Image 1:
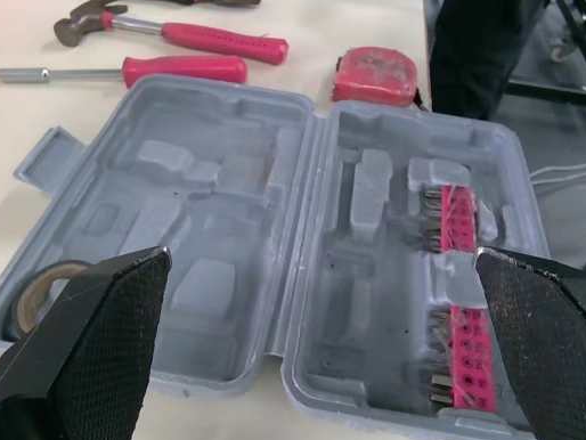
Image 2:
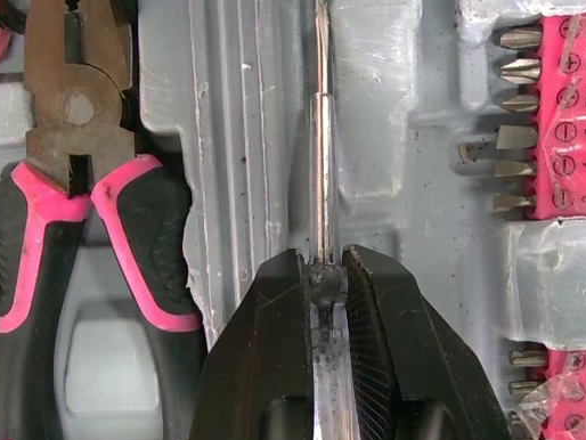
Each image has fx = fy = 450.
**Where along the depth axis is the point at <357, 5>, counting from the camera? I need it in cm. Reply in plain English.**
10.7 cm from the camera.

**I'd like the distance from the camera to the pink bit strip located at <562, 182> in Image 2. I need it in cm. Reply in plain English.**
It's 10.5 cm away.

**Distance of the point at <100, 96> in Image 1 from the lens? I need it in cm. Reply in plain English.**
That's 30.8 cm.

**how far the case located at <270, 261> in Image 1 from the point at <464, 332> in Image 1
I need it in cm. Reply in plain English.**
Approximately 9.4 cm.

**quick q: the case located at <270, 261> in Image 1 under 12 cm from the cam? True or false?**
false

